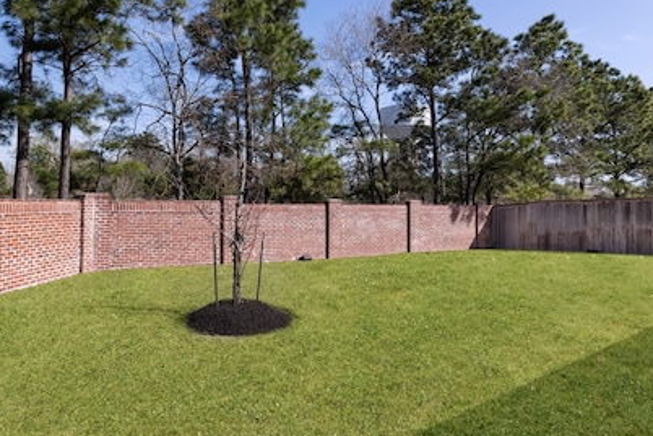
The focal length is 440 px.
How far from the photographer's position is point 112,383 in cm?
390

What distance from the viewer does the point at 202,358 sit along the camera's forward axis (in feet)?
14.9

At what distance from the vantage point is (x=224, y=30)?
49.7 feet

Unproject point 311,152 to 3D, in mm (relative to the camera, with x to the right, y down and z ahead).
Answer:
(-669, -2533, 16615)

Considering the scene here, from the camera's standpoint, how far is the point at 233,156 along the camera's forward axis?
1675 cm

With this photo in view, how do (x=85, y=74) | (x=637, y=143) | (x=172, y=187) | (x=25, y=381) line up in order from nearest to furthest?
1. (x=25, y=381)
2. (x=85, y=74)
3. (x=172, y=187)
4. (x=637, y=143)

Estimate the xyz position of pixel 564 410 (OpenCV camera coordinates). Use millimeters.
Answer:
(1850, 1507, 3784)

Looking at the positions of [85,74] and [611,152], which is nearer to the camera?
[85,74]

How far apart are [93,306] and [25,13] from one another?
26.6 ft

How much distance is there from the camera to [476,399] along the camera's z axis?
3938 millimetres

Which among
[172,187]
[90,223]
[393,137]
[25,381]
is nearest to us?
[25,381]

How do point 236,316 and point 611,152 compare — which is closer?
point 236,316

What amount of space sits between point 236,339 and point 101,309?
2.27 meters

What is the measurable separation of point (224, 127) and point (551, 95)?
46.7 ft

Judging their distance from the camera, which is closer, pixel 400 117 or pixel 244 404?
pixel 244 404

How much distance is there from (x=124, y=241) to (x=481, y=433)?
8241 millimetres

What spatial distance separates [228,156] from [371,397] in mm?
14268

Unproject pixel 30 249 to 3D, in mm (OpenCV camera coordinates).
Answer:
(-5122, 542, 7138)

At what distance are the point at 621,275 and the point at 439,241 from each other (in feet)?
23.4

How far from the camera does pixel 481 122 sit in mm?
18474

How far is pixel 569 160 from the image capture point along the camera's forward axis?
71.7 feet

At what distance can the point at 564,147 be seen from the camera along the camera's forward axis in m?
22.3

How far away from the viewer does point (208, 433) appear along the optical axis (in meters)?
3.23
